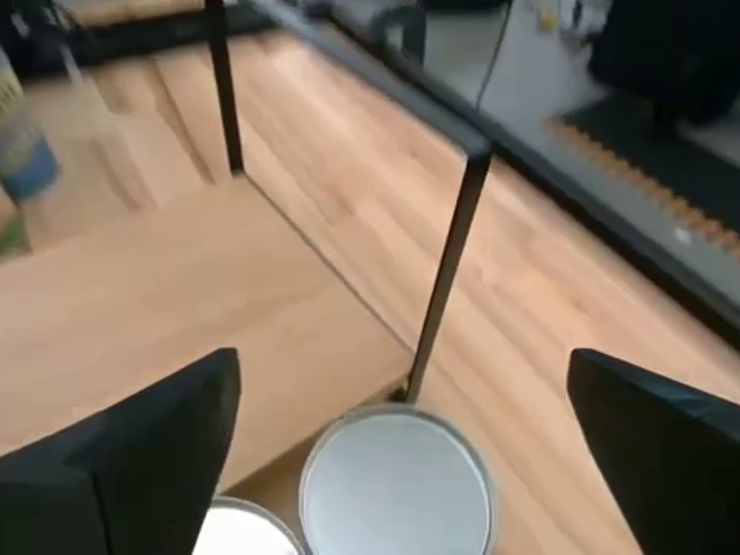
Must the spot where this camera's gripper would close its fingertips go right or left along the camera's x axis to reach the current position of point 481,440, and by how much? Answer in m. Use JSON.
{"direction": "right", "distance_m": 0.054}

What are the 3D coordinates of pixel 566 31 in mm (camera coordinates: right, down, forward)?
(1010, -1263, 2566)

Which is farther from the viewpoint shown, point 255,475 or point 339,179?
point 339,179

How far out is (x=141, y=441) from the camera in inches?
2.63

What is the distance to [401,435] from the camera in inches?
10.24

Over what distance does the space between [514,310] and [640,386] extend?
0.885 ft

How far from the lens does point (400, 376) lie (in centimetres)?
26.2

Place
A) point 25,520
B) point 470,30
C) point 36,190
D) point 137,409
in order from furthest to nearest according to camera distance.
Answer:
1. point 470,30
2. point 36,190
3. point 137,409
4. point 25,520

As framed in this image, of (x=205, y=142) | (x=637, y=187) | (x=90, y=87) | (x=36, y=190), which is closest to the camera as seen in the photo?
(x=36, y=190)

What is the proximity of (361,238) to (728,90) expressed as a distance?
7.341ft

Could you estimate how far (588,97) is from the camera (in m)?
2.136

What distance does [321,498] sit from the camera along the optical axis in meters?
0.240

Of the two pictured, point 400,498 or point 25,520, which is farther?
point 400,498

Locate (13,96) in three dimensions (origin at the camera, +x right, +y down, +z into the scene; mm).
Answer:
(-260, -132, 358)

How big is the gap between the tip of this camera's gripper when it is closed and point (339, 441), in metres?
0.160

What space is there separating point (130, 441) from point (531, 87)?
2389mm

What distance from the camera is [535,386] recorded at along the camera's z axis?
311mm

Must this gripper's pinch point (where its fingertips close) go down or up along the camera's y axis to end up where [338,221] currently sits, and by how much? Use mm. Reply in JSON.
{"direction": "up", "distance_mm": 64}

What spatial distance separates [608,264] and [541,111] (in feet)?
6.126

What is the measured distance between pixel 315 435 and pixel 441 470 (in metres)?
0.068

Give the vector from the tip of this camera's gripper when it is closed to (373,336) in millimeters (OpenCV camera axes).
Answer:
(-7, 14, 166)

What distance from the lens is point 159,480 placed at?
0.235 feet

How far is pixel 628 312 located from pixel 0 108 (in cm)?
46.8

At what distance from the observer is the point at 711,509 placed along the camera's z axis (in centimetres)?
7.0

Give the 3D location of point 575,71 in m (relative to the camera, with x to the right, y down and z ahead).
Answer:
(0.941, -0.940, 2.284)

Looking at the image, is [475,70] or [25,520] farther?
[475,70]

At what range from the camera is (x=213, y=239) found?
1.054 feet
